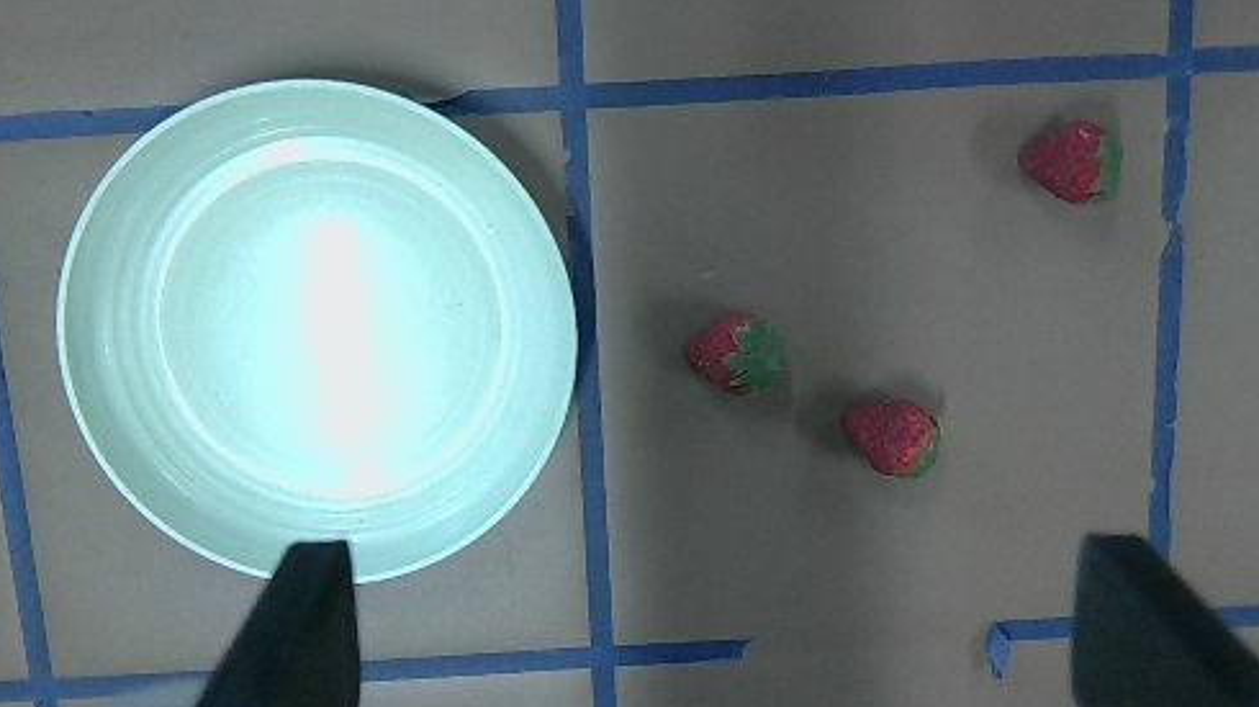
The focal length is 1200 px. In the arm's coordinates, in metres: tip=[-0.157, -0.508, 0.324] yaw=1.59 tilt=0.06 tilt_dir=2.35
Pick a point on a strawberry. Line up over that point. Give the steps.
Strawberry: pixel (1072, 160)
Spot straight below the gripper: (639, 241)
Gap right in the picture ≈ 0.162 m
Gap up in the picture ≈ 0.031 m
Picture right, in the arm's axes = (cos(yaw), sin(yaw)) = (cos(1.59), sin(1.59)) = (-0.019, 1.000)
Picture up, in the arm's axes = (-sin(yaw), cos(yaw)) = (-1.000, -0.019)
Move = gap right · picture right + gap up · picture up = 0.162 · (-0.019, 1.000) + 0.031 · (-1.000, -0.019) = (-0.034, 0.161) m
New position = tip + move = (-0.157, -0.508) + (-0.034, 0.161) = (-0.191, -0.347) m
Distance to move = √((-0.034)² + 0.161²) = 0.165 m
Lined up already (within 0.02 m)? 0.165 ≥ 0.02, so no
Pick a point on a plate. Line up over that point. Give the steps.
Plate: pixel (317, 327)
Spot straight below the gripper: (639, 241)
Gap right in the picture ≈ -0.129 m
Gap up in the picture ≈ -0.032 m
Picture right, in the arm's axes = (cos(yaw), sin(yaw)) = (cos(1.59), sin(1.59)) = (-0.019, 1.000)
Picture up, in the arm's axes = (-sin(yaw), cos(yaw)) = (-1.000, -0.019)
Move = gap right · picture right + gap up · picture up = -0.129 · (-0.019, 1.000) + (-0.032) · (-1.000, -0.019) = (0.034, -0.128) m
New position = tip + move = (-0.157, -0.508) + (0.034, -0.128) = (-0.123, -0.636) m
Distance to move = √(0.034² + (-0.128)²) = 0.132 m
Lined up already (within 0.02 m)? 0.132 ≥ 0.02, so no
